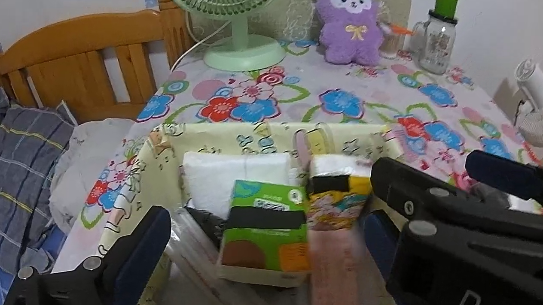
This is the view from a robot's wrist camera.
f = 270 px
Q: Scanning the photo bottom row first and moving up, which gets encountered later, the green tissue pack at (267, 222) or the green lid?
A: the green lid
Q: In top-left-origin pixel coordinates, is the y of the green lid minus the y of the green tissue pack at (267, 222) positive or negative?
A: negative
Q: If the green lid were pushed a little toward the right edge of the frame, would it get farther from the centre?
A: yes
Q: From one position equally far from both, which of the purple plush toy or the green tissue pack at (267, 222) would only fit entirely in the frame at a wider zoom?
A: the purple plush toy
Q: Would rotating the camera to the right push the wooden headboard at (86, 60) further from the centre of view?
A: yes
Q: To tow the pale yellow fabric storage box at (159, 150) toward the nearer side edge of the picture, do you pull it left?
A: yes
